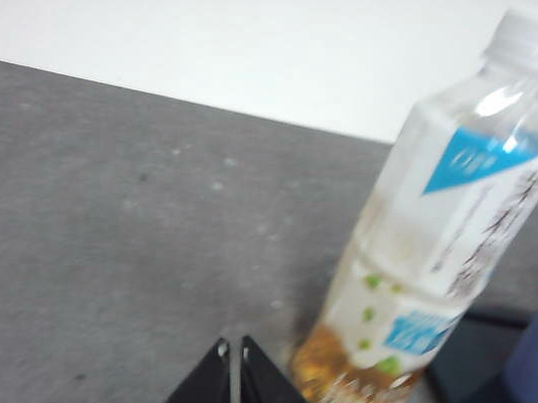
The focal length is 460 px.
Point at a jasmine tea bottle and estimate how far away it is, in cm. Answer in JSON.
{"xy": [428, 242], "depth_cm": 19.0}
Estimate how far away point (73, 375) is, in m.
0.248
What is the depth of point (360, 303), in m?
0.224
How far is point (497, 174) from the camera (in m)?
0.169
